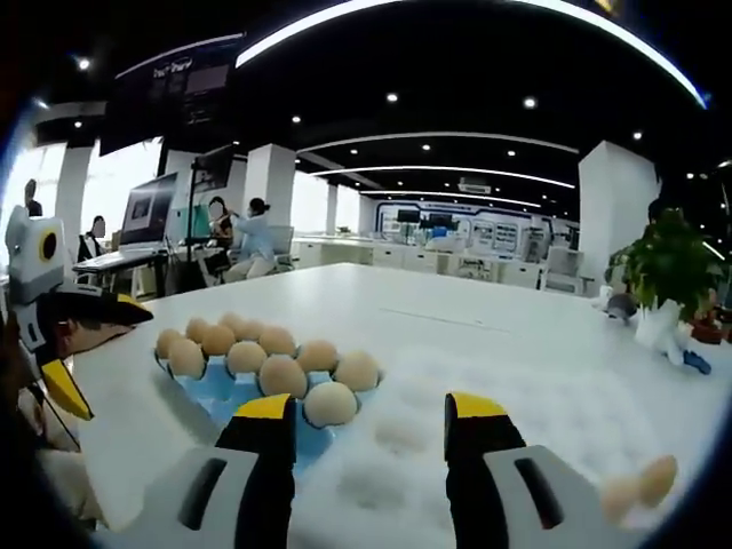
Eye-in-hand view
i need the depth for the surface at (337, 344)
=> around 13.9 inches
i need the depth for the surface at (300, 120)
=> around 114.6 inches
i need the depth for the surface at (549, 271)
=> around 88.8 inches
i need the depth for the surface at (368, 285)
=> around 30.9 inches
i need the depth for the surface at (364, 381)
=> around 8.0 inches
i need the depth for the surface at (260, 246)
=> around 97.1 inches
